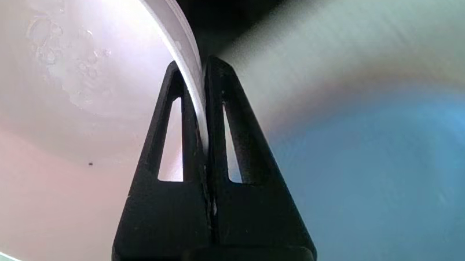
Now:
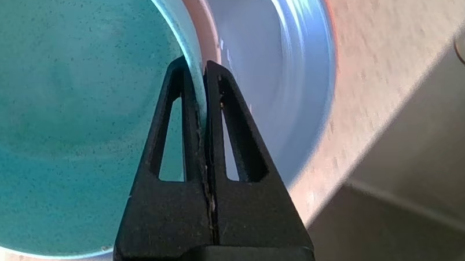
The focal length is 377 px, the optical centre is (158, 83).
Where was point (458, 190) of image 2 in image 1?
out of view
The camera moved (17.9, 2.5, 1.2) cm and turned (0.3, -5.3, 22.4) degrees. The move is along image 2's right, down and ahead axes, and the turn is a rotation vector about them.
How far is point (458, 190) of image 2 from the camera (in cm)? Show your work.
Match in image 1: out of view, so can't triangulate
Depth ≈ 55.7 cm
